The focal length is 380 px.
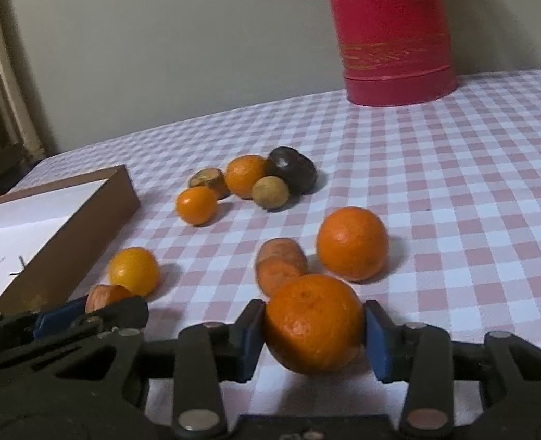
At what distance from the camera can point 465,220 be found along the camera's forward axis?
0.714 feet

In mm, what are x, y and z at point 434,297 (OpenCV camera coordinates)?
(80, 39, 176)

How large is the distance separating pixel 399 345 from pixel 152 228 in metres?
0.269

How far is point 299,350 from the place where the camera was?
0.120 meters

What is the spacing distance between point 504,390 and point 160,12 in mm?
691

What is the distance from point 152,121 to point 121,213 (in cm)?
40.3

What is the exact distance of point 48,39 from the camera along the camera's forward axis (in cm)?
65.6

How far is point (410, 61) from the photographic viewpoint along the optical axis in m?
0.400

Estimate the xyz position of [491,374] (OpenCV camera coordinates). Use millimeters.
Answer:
(48, 35, 71)

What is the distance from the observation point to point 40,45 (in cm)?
66.9

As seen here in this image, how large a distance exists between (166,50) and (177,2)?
8.8 centimetres

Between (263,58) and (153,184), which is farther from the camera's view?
(263,58)

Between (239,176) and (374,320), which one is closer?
(374,320)

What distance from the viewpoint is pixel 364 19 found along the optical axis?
0.395 metres

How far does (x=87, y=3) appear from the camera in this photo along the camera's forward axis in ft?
1.960

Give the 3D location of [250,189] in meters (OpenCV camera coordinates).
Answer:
(-0.016, -0.024, 0.309)

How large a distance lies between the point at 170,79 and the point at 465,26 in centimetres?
49.6

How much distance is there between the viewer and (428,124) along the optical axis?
0.360 meters

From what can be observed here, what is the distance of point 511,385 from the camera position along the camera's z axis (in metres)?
0.059

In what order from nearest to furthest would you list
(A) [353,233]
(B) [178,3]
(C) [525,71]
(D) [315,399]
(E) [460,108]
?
(D) [315,399]
(A) [353,233]
(E) [460,108]
(C) [525,71]
(B) [178,3]

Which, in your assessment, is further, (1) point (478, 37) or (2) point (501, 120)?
(1) point (478, 37)

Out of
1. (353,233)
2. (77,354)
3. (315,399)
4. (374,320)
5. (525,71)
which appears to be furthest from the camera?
(525,71)

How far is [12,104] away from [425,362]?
932mm
